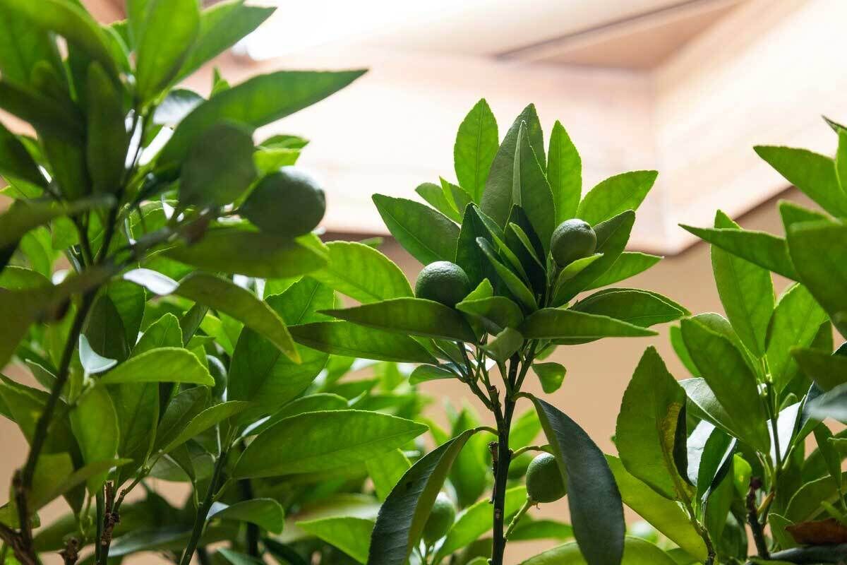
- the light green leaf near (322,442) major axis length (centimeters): 8.1
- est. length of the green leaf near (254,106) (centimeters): 7.7
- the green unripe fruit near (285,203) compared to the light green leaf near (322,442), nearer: green unripe fruit
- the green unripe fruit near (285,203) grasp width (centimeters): 3.0
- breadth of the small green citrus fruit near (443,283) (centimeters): 2.1
